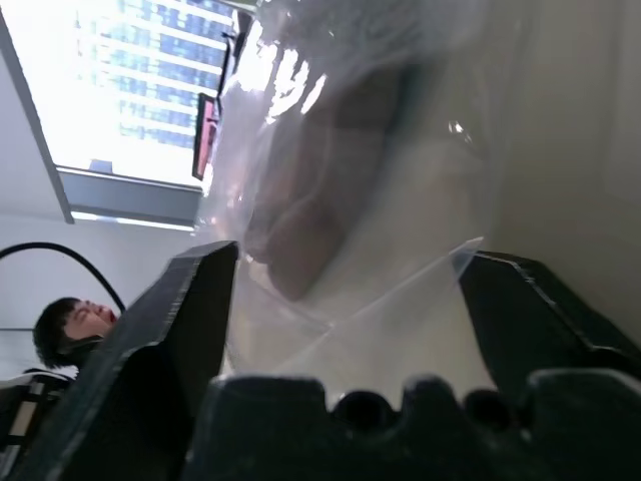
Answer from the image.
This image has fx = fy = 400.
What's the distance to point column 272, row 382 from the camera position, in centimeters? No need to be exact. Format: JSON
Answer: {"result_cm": 6}
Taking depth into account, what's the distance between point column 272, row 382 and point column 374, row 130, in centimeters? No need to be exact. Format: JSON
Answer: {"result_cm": 9}
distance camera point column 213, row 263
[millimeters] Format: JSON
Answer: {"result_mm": 85}
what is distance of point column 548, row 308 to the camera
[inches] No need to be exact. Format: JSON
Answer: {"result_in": 3}
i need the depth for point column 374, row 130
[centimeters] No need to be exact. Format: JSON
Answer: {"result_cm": 13}
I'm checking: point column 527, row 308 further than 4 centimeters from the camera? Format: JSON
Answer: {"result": true}
